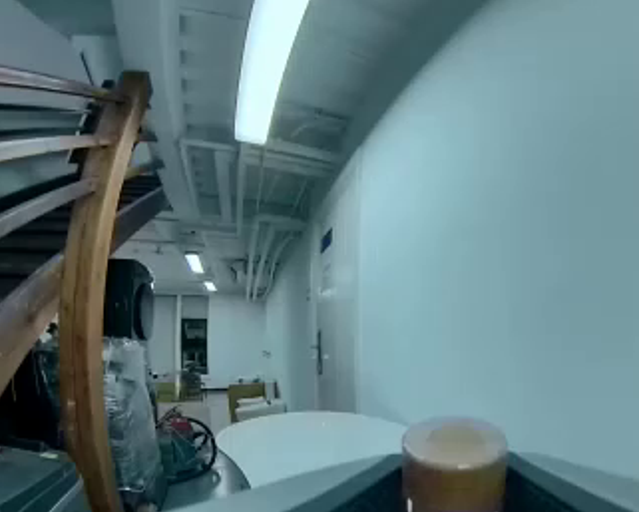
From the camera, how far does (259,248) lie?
3.63 meters

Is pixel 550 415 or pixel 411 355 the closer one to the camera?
pixel 550 415

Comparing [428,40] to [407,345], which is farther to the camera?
[428,40]

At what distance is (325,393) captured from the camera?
1932 mm

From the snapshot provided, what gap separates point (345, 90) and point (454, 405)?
176.9 centimetres

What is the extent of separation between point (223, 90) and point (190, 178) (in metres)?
0.84

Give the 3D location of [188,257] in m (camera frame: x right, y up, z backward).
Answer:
(-1.612, 0.002, -3.920)

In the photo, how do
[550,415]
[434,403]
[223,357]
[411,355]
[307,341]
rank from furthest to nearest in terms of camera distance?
[223,357] → [307,341] → [411,355] → [434,403] → [550,415]

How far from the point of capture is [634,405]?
0.824 ft

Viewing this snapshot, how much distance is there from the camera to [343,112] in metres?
1.94

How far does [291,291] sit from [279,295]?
84.3 centimetres

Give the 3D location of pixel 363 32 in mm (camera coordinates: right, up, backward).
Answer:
(127, 1093, -1370)

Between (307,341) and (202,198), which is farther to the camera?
(202,198)

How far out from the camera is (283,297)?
12.626 ft

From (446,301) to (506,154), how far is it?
16.90 inches

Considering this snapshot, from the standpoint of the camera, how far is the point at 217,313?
14.249 ft

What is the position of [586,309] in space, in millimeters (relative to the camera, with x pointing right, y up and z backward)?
(451, -82, -374)

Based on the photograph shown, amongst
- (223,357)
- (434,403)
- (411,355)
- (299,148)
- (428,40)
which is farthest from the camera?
(223,357)

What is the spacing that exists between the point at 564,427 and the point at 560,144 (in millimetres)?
584

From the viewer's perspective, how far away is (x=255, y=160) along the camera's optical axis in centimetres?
214.7

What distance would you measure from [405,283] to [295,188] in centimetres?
182.1

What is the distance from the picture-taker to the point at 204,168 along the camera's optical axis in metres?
2.72

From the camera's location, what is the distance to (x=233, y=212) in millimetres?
2974
